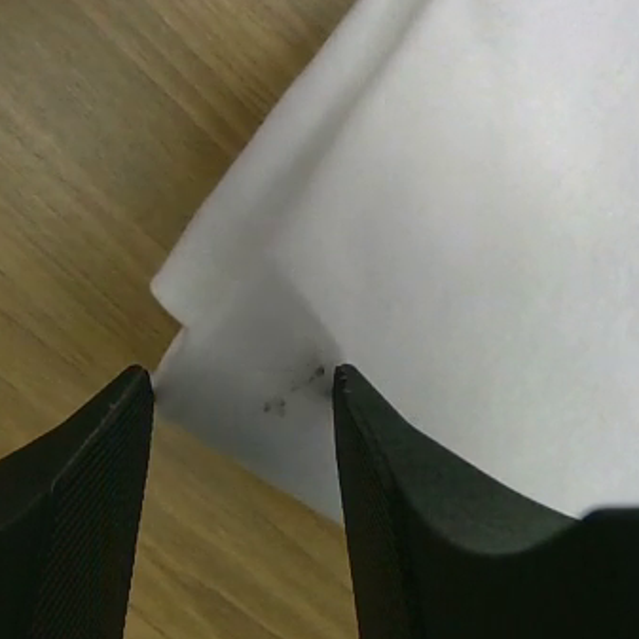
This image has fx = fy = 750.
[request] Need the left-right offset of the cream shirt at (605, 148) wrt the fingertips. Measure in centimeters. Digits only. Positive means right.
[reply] 7.7
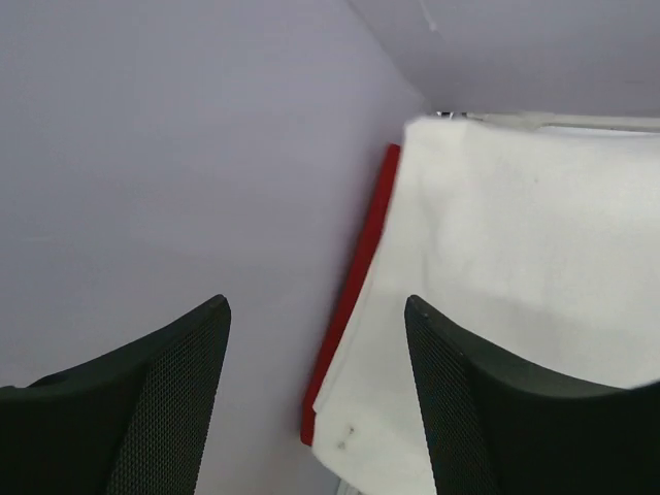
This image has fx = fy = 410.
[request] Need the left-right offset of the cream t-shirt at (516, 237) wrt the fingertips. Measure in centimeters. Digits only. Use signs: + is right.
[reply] 10.9
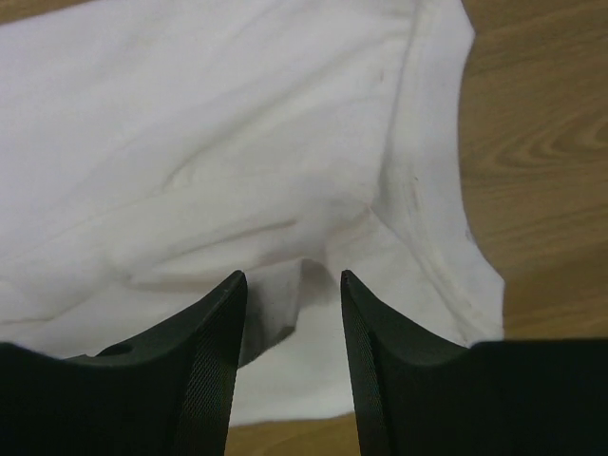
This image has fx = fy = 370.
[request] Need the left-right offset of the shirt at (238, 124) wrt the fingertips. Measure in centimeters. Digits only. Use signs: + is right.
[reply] -2.7
